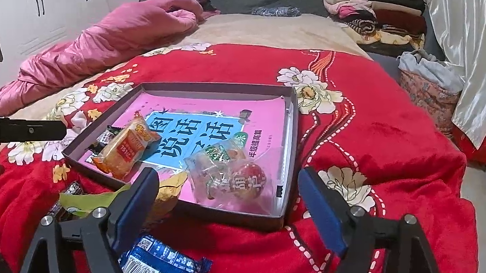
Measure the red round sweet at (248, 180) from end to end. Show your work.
Physical span ≈ 2.7 cm
Edge pixels: (232, 173), (263, 188)
Apparent span = sqrt((263 - 232)^2 + (188 - 173)^2) = 34 px
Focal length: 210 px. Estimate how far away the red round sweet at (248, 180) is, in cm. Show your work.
Distance from the camera = focal length * physical span / apparent span = 210 * 2.7 / 34 = 16.7 cm
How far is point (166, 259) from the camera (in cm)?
12.5
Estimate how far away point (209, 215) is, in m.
0.158
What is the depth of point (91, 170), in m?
0.197
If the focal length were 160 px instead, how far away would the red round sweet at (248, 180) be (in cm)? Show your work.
Distance from the camera = focal length * physical span / apparent span = 160 * 2.7 / 34 = 12.7 cm
